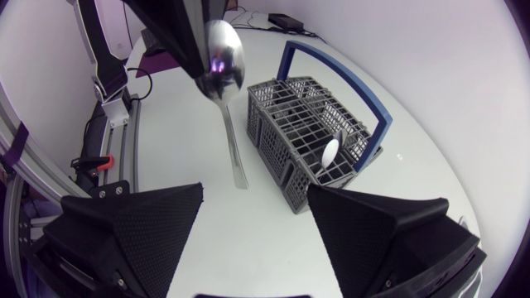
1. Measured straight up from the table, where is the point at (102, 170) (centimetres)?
about 4.1 centimeters
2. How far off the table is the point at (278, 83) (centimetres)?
about 12.3 centimeters
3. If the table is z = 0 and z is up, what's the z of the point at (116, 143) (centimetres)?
about 4.0 centimeters
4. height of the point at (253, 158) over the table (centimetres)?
about 0.0 centimeters
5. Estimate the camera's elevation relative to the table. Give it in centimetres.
about 31.2 centimeters
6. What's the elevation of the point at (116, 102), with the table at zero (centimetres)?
about 9.1 centimeters
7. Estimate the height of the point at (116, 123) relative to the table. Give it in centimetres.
about 4.4 centimeters
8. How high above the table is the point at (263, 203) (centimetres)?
about 0.0 centimeters
